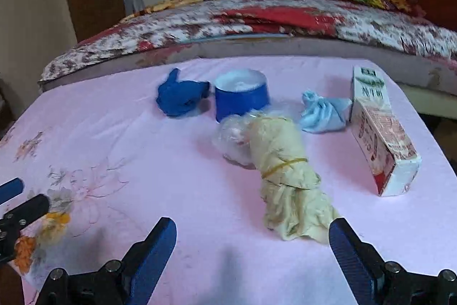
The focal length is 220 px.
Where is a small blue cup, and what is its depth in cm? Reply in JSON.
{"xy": [240, 90], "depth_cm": 25.9}
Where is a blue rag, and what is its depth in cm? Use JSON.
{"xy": [178, 98], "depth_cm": 29.1}
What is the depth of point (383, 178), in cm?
18.6
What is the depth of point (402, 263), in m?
0.143
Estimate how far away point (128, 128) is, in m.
0.312
